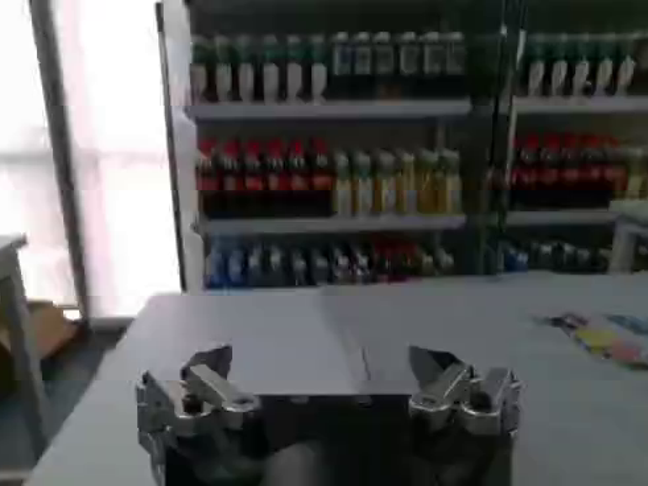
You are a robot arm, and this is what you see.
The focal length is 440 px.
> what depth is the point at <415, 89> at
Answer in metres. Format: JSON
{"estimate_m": 1.432}
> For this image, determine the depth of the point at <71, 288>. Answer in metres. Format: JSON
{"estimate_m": 2.021}
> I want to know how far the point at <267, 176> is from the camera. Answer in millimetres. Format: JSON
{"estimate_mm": 1374}
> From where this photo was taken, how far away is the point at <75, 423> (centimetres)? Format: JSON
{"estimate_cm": 36.7}
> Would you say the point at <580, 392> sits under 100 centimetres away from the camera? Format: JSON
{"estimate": true}
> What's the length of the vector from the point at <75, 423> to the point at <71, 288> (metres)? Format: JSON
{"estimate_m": 1.934}
